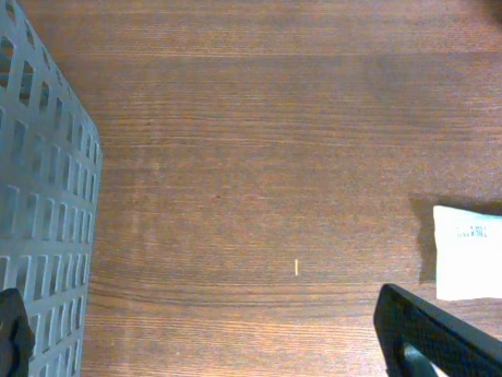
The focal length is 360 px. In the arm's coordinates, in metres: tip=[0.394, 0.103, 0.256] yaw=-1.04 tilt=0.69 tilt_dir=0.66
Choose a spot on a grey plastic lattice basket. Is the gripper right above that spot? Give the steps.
Grey plastic lattice basket: at (1, 200)
Where the gripper would land: (229, 276)
Offset right in the image ≈ -0.109 m
Offset up in the image ≈ 0.042 m
Image right, in the arm's axes = (cos(yaw), sin(yaw)) = (cos(-1.04), sin(-1.04)) = (0.506, -0.862)
Image up, in the arm's axes = (-sin(yaw), cos(yaw)) = (0.862, 0.506)
Move = offset right × image right + offset up × image up = -0.109 × (0.506, -0.862) + 0.042 × (0.862, 0.506) = (-0.019, 0.115) m
Goal = tip + move = (0.394, 0.103) + (-0.019, 0.115) = (0.375, 0.218) m
Distance to move = √((-0.019)² + 0.115²) = 0.117 m
Lined up (within 0.02 m)? 0.117 ≥ 0.02, so no
